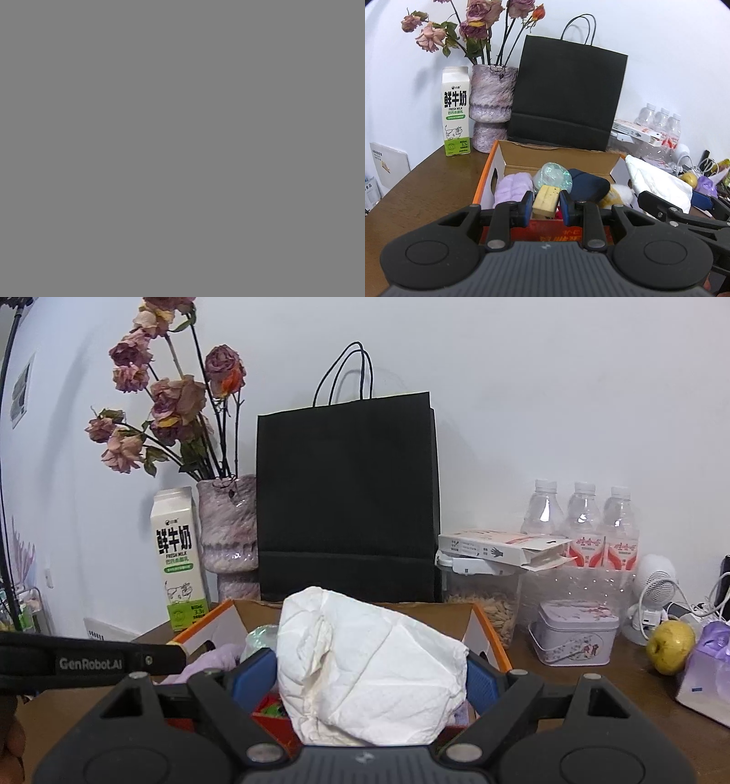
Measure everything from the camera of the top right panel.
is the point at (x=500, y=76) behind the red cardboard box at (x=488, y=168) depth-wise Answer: Yes.
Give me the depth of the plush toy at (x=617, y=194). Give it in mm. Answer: 290 millimetres.
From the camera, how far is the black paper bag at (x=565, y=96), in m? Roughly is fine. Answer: 0.39 metres.
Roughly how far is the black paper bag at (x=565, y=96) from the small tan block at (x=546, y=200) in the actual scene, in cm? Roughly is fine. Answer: 31 centimetres.
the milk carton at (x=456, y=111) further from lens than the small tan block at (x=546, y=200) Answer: Yes.
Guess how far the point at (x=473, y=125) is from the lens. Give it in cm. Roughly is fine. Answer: 46 centimetres.
